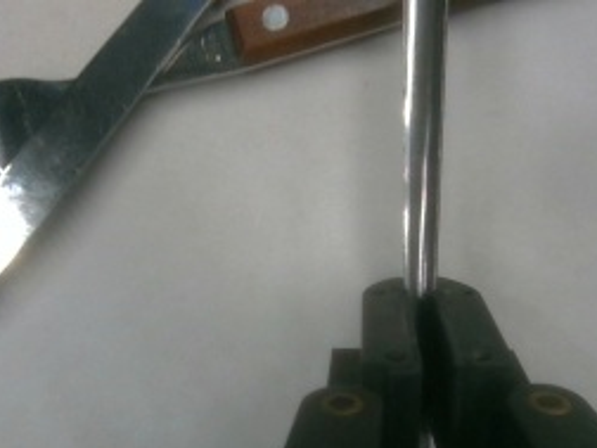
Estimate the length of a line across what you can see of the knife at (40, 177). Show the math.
Physical size ≈ 1.4 cm
Endpoints: (14, 157), (62, 195)
Size in the image = √((62 - 14)² + (195 - 157)²) = 61 px
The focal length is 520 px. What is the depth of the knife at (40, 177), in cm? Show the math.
Depth = focal length × physical size / size in the image = 520 × 1.4 / 61 = 11.9 cm
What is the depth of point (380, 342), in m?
0.081
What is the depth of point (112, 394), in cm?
11.9
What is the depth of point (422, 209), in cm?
9.4
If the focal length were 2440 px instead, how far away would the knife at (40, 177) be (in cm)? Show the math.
Depth = focal length × physical size / size in the image = 2440 × 1.4 / 61 = 56.0 cm
